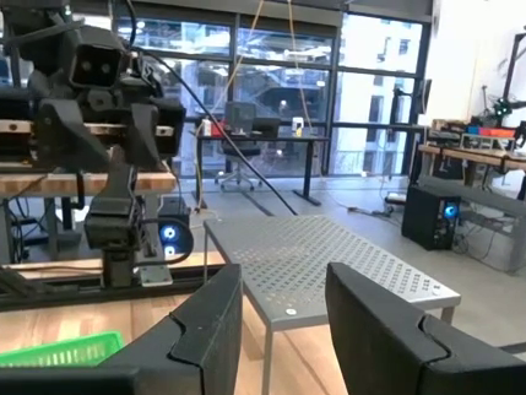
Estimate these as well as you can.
Operator: The green tray at (49, 353) — how much sideways and how much up or down to line up? Reply in plain English.
Robot: Correction is 9.3 in left and 9.3 in down.
Operator: Moving forward 6 in along where it's aimed, does the hand stay short of the green tray at (49, 353)?
Robot: yep
Operator: How far are the fingers' ends from the rack at (288, 255)? Reply in plain English.
Robot: I'd put it at 15.9 in.
